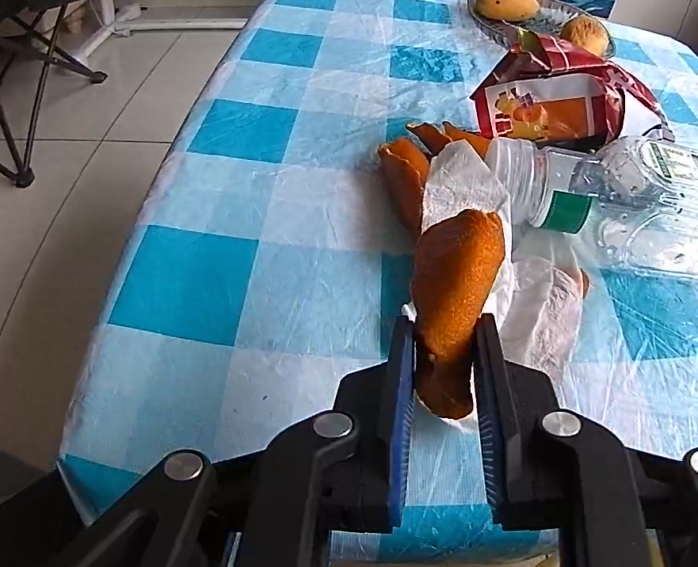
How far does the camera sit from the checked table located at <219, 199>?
roughly 0.229 m

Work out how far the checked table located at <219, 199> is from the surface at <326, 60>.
roughly 0.159 m

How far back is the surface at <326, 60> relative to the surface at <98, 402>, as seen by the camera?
roughly 0.167 m

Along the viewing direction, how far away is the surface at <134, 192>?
roughly 0.844 m

